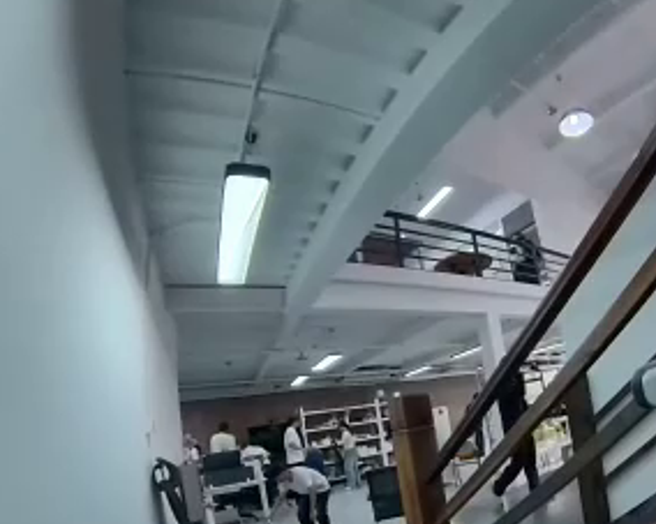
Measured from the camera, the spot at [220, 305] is 359.7 centimeters away.
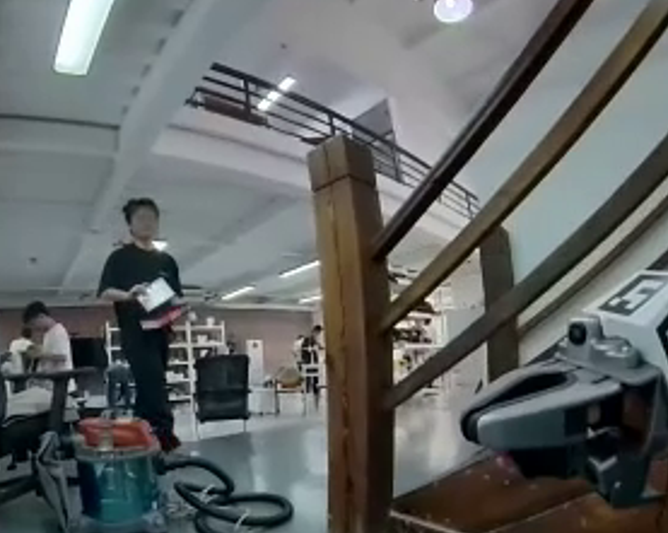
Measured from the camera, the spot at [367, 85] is 543.2 centimeters away.
